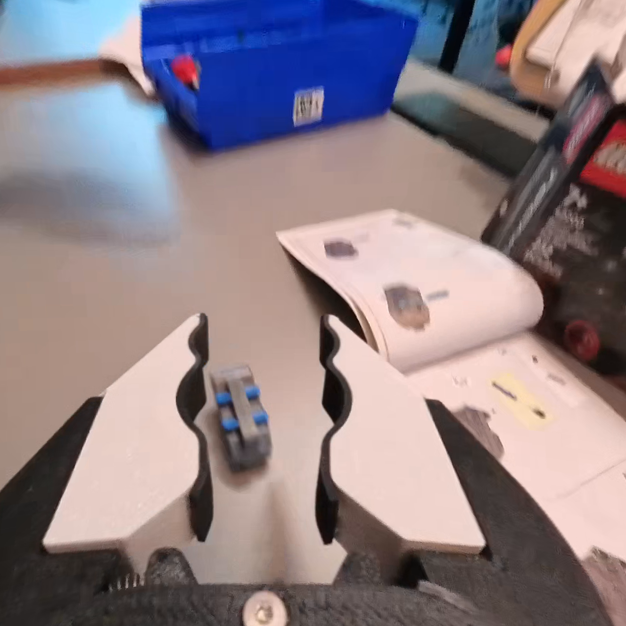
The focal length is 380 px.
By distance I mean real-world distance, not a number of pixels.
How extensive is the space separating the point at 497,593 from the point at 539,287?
27.5 cm

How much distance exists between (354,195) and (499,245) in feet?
0.503

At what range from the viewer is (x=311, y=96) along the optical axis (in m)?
0.486

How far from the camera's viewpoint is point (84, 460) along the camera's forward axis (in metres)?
0.067

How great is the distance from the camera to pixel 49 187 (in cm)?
38.4

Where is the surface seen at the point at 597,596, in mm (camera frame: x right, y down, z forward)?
(41, 42, 58)

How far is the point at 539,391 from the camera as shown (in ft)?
0.871

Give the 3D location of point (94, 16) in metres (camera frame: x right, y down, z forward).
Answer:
(-0.437, -0.579, 0.764)

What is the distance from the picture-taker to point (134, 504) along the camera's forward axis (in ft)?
0.199

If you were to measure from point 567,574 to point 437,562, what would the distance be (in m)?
0.019

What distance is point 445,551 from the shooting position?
0.061 m

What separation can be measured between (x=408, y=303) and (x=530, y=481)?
122mm

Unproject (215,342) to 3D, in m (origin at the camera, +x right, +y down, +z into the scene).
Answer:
(-0.072, 0.023, 0.266)

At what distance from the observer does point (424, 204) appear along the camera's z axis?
0.420 m

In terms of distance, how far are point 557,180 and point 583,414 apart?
0.147 meters

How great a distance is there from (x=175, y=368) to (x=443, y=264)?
24.1 centimetres

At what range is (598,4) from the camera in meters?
0.362

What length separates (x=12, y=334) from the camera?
0.249 meters
